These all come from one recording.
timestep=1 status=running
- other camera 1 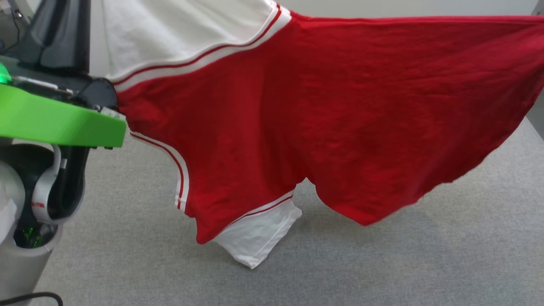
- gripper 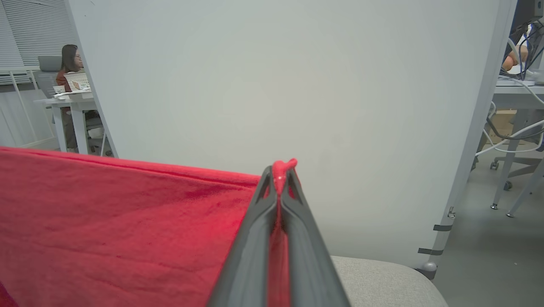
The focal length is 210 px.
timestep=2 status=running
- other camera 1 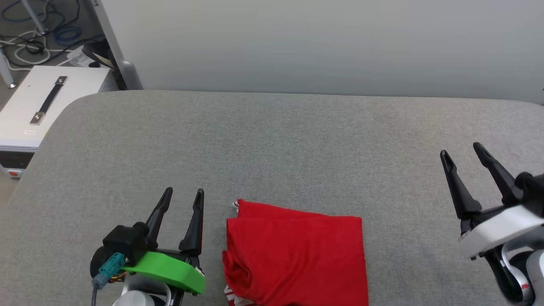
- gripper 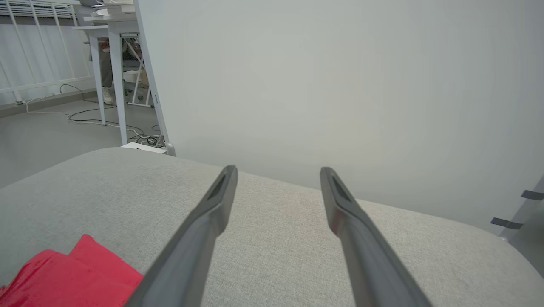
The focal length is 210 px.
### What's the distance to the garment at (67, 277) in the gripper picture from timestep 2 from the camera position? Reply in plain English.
Seen from the camera, the garment at (67, 277) in the gripper picture from timestep 2 lies at a depth of 242 mm.

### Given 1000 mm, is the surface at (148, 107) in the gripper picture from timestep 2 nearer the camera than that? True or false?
False.

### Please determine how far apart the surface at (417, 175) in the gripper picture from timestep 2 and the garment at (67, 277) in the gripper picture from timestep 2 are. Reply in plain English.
The garment at (67, 277) in the gripper picture from timestep 2 lies at a distance from the surface at (417, 175) in the gripper picture from timestep 2 of about 711 mm.

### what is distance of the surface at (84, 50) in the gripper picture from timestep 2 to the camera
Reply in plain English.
The surface at (84, 50) in the gripper picture from timestep 2 lies at roughly 2461 mm from the camera.

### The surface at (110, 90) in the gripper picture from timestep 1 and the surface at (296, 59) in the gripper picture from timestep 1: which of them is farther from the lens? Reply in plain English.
Of the surface at (110, 90) in the gripper picture from timestep 1 and the surface at (296, 59) in the gripper picture from timestep 1, the one sitting further away is the surface at (110, 90) in the gripper picture from timestep 1.

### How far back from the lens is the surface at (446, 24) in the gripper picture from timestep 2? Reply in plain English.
The surface at (446, 24) in the gripper picture from timestep 2 has a depth from the camera of 398 mm.

